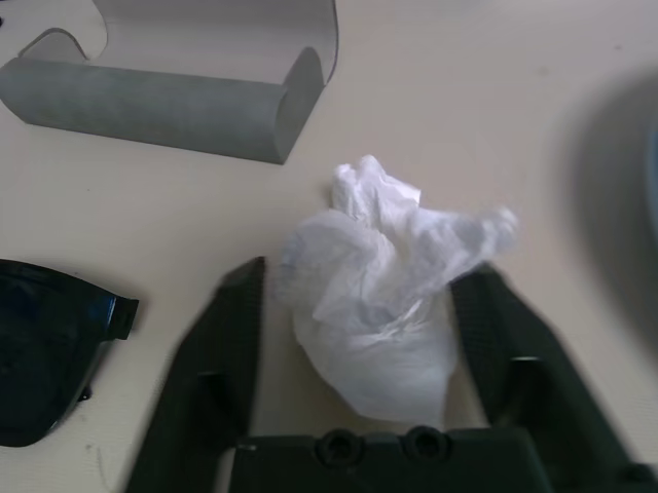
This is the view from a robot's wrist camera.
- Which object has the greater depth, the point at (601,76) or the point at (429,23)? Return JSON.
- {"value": "point at (429,23)"}
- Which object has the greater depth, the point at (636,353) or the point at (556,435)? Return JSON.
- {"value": "point at (636,353)"}
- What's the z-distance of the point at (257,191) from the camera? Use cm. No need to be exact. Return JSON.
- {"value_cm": 17}
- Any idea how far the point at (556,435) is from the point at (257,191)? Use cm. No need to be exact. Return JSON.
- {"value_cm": 13}
